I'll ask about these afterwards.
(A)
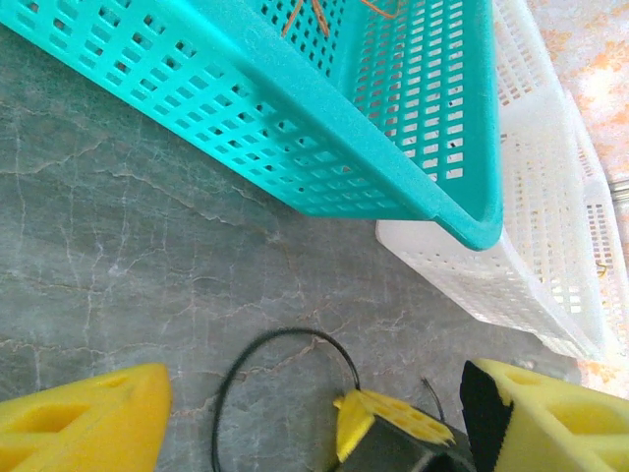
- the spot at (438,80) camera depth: 24.6 cm.
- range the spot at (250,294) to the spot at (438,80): 17.8 cm.
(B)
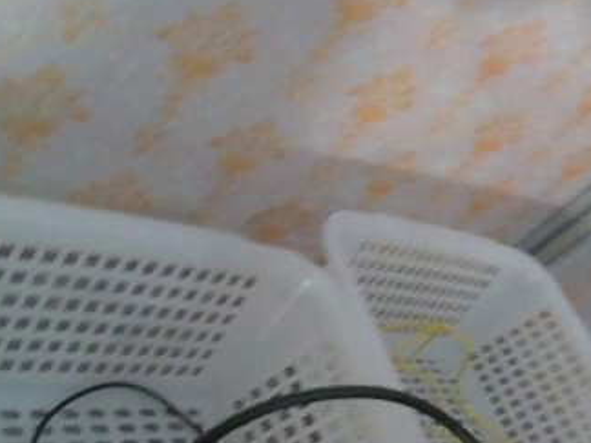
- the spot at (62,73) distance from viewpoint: 36.2 cm.
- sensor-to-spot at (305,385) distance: 39.6 cm.
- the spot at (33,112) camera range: 37.2 cm.
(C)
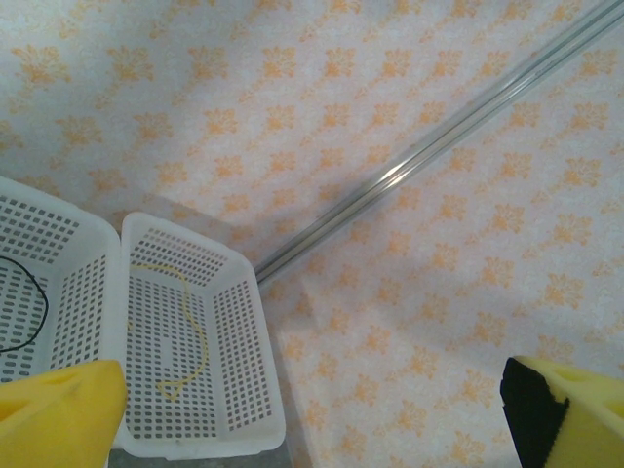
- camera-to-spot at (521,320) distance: 58.9 cm.
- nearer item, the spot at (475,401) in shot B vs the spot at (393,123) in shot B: The spot at (393,123) in shot B.
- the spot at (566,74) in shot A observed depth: 57.3 cm.
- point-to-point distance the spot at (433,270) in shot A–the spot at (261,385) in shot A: 16.6 cm.
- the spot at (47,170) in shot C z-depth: 54.5 cm.
